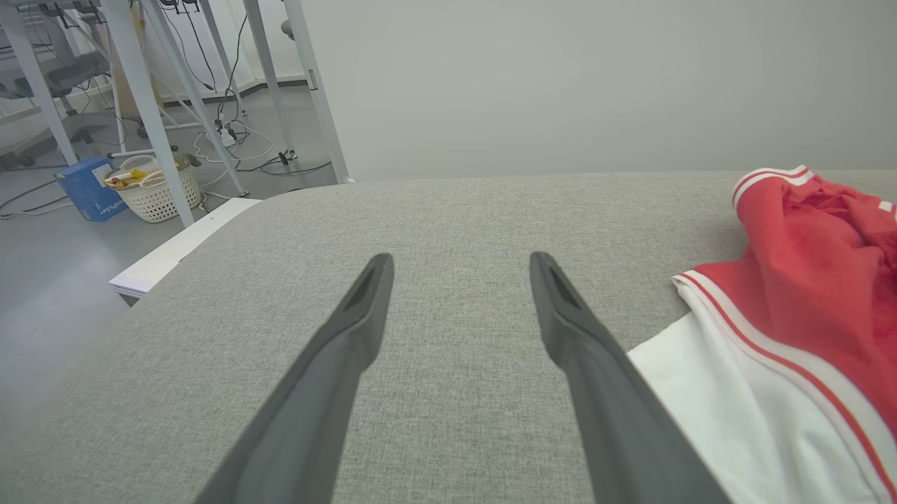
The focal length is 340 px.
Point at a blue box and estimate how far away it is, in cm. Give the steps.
Pixel: (87, 192)
Endpoints: (80, 162), (108, 218)
Apparent size = √((108 − 80)² + (218 − 162)²) = 63 px
Actual size ≈ 20.9 cm
Depth = focal length × actual size ÷ apparent size = 340 × 20.9 ÷ 63 = 112.8 cm
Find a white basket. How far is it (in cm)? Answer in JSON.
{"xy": [151, 192], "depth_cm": 107.6}
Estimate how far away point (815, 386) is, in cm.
16.0
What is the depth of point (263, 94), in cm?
271.1
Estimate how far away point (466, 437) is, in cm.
16.8
